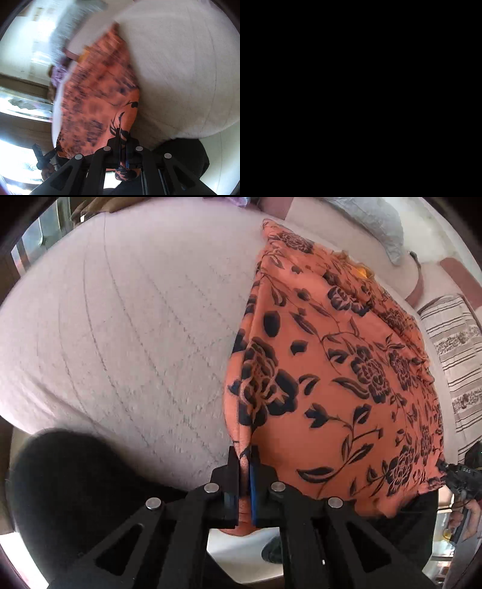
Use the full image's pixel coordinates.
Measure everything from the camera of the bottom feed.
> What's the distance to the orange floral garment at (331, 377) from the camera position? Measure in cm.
13.6 centimeters
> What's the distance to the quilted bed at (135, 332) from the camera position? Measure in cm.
10.7 centimeters
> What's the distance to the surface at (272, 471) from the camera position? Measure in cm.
8.8 centimeters
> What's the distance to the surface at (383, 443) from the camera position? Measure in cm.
13.9 centimeters
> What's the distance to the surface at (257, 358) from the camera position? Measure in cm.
11.7 centimeters
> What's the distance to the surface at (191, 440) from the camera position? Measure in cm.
9.9 centimeters
